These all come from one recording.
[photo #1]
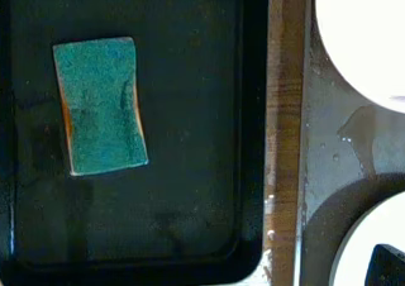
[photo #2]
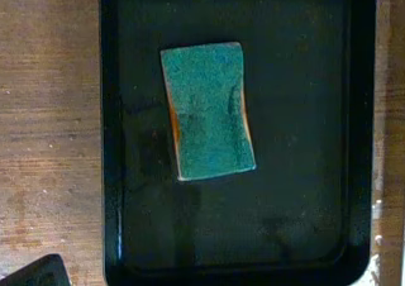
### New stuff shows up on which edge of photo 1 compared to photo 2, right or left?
right

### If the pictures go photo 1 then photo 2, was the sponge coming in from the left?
yes

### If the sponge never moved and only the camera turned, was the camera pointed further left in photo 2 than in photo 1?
yes

